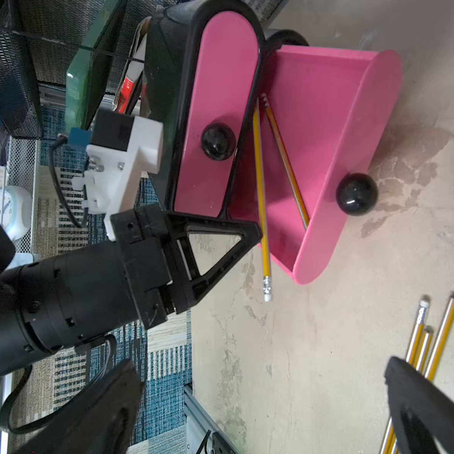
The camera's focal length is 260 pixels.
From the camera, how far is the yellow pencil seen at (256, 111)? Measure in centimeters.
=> 26.6 centimeters
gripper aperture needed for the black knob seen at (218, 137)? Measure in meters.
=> 0.031 meters
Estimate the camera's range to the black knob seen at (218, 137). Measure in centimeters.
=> 22.7 centimeters
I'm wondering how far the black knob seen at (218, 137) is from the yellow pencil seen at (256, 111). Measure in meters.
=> 0.064 meters
